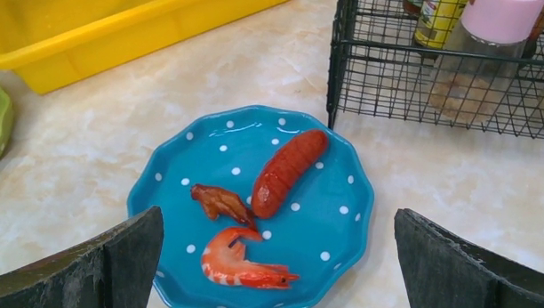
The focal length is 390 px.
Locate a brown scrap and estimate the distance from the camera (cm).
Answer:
(217,202), 30.6 cm

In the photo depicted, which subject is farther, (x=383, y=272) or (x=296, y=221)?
(x=296, y=221)

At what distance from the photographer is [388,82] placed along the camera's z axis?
40.5 cm

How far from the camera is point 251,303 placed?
271 millimetres

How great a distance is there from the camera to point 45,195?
358 millimetres

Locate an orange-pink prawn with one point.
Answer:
(243, 263)

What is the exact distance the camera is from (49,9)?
536mm

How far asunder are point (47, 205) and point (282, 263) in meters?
0.222

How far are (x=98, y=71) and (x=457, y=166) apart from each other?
394 millimetres

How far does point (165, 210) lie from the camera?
32.6 cm

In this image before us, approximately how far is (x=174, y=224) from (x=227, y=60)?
21.4 centimetres

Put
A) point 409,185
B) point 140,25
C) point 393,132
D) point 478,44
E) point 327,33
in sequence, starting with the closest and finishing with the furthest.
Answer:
1. point 478,44
2. point 409,185
3. point 393,132
4. point 140,25
5. point 327,33

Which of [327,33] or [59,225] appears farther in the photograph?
[327,33]

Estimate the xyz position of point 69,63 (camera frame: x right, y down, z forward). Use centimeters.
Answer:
(-21.4, -9.5, 41.7)

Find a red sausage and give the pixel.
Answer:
(288,174)

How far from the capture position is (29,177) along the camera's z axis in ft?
1.217

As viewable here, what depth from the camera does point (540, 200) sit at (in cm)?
31.4

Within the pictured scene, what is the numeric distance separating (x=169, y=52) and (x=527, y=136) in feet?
1.297

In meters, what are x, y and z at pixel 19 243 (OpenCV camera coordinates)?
(-0.214, 0.076, 0.330)

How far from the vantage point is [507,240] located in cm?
29.5

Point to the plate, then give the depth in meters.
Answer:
[329, 216], 0.311 meters
